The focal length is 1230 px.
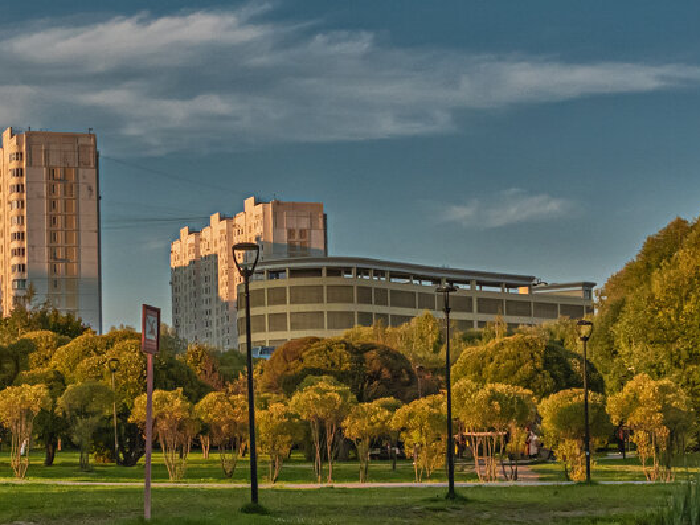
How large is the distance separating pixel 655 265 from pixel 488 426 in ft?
62.7

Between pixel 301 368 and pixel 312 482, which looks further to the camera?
pixel 301 368

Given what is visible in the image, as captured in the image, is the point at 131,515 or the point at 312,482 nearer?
the point at 131,515

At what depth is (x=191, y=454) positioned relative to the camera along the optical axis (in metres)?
75.0

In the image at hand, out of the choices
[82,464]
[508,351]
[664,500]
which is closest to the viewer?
[664,500]

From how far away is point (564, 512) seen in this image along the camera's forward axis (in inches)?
1080

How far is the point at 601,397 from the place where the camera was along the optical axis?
5263cm

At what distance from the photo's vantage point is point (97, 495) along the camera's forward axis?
94.5 feet

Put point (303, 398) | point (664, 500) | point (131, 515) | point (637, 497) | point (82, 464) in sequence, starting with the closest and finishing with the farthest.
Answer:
point (664, 500) → point (131, 515) → point (637, 497) → point (303, 398) → point (82, 464)

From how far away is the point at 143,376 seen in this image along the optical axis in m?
54.6

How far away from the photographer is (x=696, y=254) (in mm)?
51211

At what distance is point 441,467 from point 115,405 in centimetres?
1367

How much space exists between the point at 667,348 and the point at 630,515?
2652 centimetres

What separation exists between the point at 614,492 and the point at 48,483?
16.8 meters

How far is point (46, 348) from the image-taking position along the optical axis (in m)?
69.6

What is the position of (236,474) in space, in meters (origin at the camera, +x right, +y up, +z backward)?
(-4.34, -8.07, -46.75)

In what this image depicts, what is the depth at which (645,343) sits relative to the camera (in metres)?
52.7

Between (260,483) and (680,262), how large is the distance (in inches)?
843

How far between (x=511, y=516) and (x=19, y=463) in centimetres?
2211

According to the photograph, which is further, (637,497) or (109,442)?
(109,442)

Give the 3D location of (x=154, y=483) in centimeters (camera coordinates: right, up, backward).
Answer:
(-617, -697, -3851)

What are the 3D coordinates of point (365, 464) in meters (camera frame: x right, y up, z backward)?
(0.54, -7.22, -44.09)

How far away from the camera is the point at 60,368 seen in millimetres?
60615
